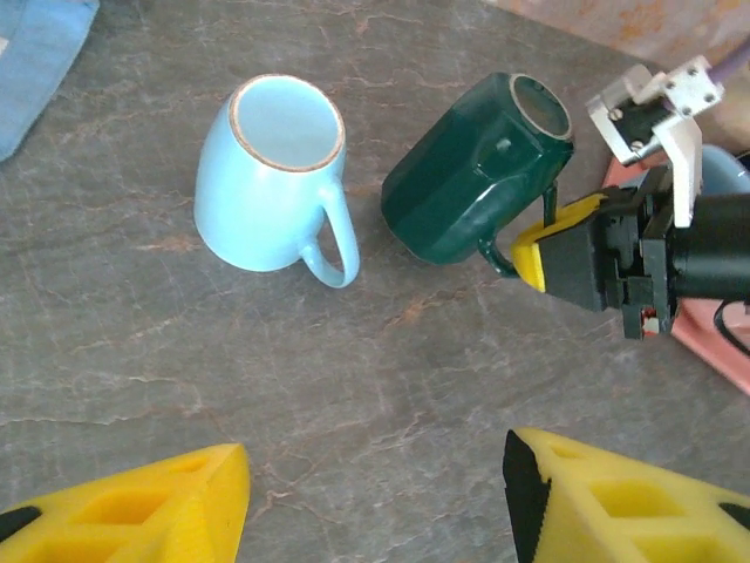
[request] Is the light blue mug at x=270, y=187 or the green mug at x=493, y=155 located closer to the gripper's fingertips?
[reply] The light blue mug.
[request] The green mug at x=493, y=155 doesn't move. Which way, right or left, does the handle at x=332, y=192 need to travel in the image to reach it?
[reply] Right.
[request] For the gripper to back away from the handle, is the correct image-space direction up or down?
[reply] Down.
